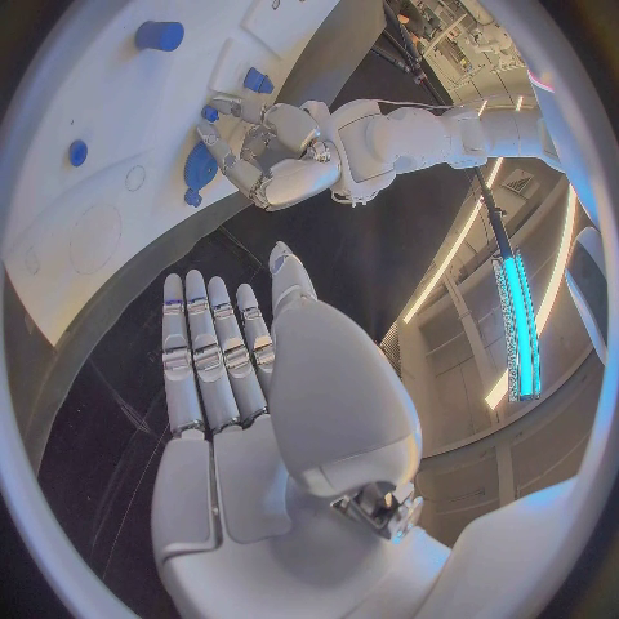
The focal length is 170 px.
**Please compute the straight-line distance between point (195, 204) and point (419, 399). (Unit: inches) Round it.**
Best guess: 90 inches.

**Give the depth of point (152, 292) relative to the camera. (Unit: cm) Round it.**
That's 65 centimetres.

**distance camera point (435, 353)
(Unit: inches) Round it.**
Depth: 96 inches.

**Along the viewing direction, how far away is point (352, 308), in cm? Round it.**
116 centimetres or so.

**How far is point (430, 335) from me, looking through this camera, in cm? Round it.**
Roughly 261 centimetres from the viewpoint.

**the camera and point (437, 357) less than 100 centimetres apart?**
no

